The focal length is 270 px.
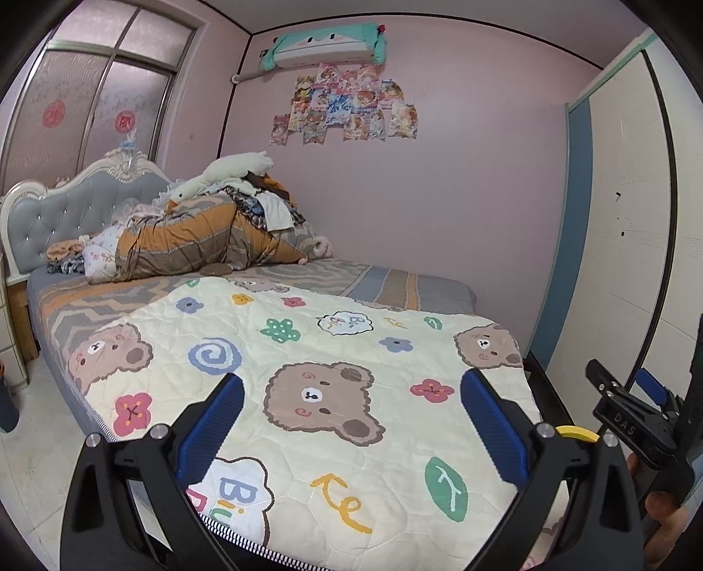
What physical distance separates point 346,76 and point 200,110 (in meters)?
1.329

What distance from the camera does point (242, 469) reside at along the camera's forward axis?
0.245 m

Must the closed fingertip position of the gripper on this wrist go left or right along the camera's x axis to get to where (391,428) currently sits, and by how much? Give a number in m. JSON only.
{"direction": "right", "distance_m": 0.059}

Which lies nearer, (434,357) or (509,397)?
(509,397)

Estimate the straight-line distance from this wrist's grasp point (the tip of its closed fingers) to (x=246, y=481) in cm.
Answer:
22.6

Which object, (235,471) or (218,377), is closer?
(235,471)

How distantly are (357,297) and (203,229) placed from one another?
801 millimetres

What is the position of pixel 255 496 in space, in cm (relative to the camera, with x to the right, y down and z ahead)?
(-10.2, 20.8, 21.5)

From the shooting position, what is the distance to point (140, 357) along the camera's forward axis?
370mm

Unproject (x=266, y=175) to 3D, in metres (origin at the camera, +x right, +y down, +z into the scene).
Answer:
(-0.626, -0.904, 1.766)

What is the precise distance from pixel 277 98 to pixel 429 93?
1301 mm

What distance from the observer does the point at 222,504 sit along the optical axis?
7.61 inches

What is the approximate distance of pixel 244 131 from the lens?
6.627ft

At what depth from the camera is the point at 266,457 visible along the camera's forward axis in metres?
0.270

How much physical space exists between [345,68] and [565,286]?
231.6 cm

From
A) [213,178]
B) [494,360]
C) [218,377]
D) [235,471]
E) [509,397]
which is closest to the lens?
[235,471]

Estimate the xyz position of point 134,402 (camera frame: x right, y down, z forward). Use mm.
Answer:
(-327, 156, 286)

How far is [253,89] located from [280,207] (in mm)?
1599

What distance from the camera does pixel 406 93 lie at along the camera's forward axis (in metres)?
1.558

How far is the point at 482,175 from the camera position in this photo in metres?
1.573

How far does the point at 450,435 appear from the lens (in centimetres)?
35.7

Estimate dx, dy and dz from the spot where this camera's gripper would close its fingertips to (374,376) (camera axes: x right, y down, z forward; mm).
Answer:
(45, 116, 380)

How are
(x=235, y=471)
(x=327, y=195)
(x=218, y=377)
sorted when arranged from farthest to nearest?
(x=327, y=195)
(x=218, y=377)
(x=235, y=471)

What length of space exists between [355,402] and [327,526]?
0.232m

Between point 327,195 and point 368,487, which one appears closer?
point 368,487

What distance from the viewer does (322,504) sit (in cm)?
22.0

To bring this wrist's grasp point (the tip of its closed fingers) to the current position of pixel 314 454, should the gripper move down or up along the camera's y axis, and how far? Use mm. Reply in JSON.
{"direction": "down", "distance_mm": 155}
